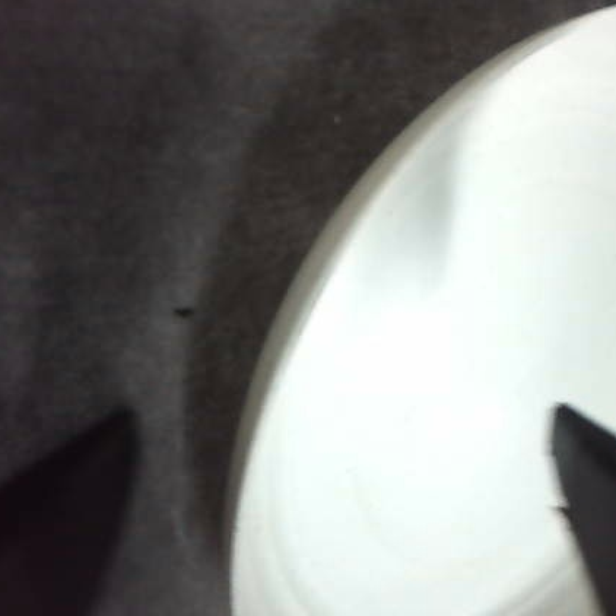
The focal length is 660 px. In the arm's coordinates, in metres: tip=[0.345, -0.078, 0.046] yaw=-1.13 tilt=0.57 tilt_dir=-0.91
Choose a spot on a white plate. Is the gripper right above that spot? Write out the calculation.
White plate: pixel (553, 295)
Where the gripper would land: (305, 391)
Offset right in the picture: about 0.078 m
Offset up in the picture: about 0.008 m
Picture right, in the arm's axes = (cos(yaw), sin(yaw)) = (cos(-1.13), sin(-1.13)) = (0.427, -0.904)
Picture up, in the arm's axes = (-sin(yaw), cos(yaw)) = (0.904, 0.427)
Move = offset right * picture right + offset up * picture up = 0.078 * (0.427, -0.904) + 0.008 * (0.904, 0.427) = (0.041, -0.067) m
Target = tip + move = (0.345, -0.078) + (0.041, -0.067) = (0.386, -0.145) m
Length of the move = sqrt(0.041^2 + (-0.067)^2) = 0.079 m
Lined up (within 0.02 m)? 0.079 >= 0.02, so no
